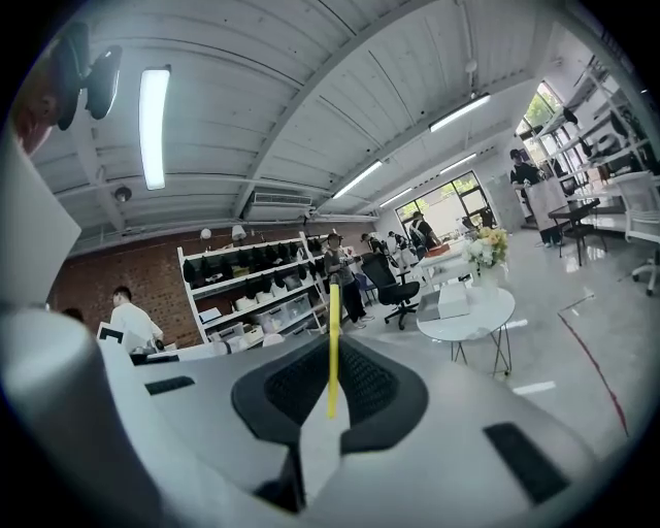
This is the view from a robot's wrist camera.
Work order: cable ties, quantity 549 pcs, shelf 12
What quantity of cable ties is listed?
549 pcs
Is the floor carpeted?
No, the floor is smooth and shiny.
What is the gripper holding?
The gripper doesn't appear to be holding anything.
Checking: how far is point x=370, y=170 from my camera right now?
260cm.
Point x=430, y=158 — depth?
338cm.
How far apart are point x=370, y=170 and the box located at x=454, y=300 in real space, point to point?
270cm.
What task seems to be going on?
No clear task; the camera just views a workshop or office.
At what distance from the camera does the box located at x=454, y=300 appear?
61cm.
